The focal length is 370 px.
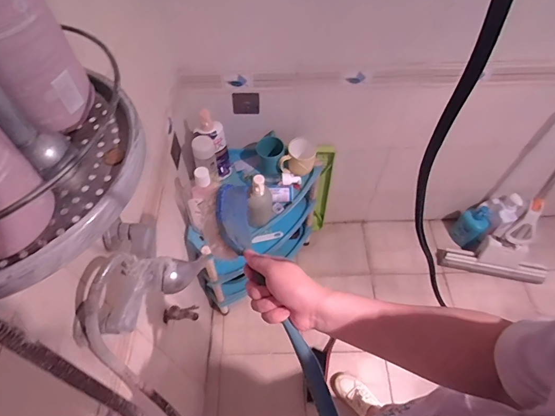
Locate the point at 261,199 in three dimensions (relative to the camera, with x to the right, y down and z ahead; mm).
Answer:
(-45, -23, 997)

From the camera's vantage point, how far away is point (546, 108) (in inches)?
46.57

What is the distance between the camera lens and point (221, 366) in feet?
4.195

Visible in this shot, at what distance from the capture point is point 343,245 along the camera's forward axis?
1.534 m

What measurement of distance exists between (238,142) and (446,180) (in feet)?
3.599

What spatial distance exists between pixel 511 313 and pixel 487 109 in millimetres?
725

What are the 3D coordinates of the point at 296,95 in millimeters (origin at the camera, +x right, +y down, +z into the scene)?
(56, -329, 1081)

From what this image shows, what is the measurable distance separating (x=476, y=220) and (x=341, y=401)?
2.701 feet

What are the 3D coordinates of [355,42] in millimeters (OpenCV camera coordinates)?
(190, -407, 908)

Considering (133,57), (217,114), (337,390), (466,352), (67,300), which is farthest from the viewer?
(337,390)

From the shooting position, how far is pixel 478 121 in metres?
1.350

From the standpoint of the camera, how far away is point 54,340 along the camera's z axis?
0.440m

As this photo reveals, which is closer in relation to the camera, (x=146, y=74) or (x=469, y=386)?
(x=469, y=386)

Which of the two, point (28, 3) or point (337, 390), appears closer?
point (28, 3)

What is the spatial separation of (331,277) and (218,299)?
0.510 meters

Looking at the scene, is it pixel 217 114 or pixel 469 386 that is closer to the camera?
pixel 469 386

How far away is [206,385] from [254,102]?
0.948 metres

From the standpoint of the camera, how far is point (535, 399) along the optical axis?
0.295 meters

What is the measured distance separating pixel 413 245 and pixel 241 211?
1.191 metres

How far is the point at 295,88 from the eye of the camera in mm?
1051

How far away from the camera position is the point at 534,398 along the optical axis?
0.972ft

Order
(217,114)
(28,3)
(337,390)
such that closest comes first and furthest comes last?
(28,3) < (217,114) < (337,390)

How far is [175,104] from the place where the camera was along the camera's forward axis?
1.033 m
